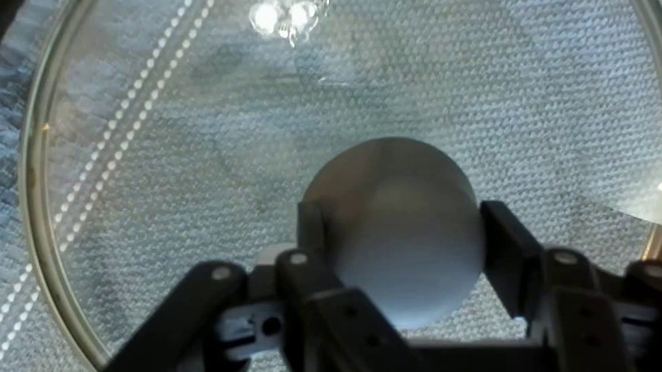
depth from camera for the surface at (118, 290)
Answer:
About 242 mm
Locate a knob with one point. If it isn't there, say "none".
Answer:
(394, 267)
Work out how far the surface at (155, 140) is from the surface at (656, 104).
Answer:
About 273 mm
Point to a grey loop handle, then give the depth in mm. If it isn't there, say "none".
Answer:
none
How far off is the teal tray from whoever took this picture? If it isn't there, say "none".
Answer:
none
